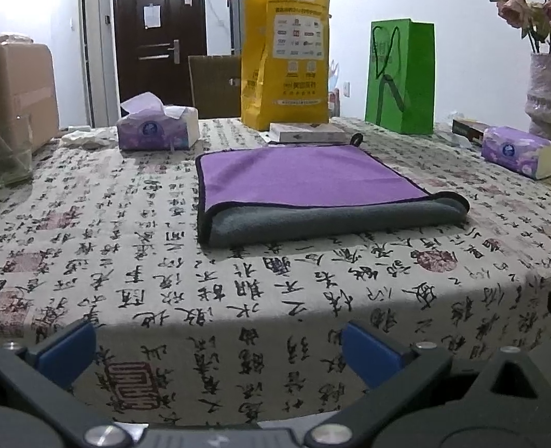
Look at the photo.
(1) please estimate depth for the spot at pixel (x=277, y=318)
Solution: 260mm.
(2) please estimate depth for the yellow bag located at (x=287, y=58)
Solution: 751mm.
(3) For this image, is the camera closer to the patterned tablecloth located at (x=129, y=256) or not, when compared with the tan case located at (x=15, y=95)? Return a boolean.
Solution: True
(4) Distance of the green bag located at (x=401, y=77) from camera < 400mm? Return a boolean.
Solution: False
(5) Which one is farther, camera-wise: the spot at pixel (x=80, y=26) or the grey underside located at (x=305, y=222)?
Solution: The spot at pixel (x=80, y=26).
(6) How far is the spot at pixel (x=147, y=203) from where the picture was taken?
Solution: 437mm.
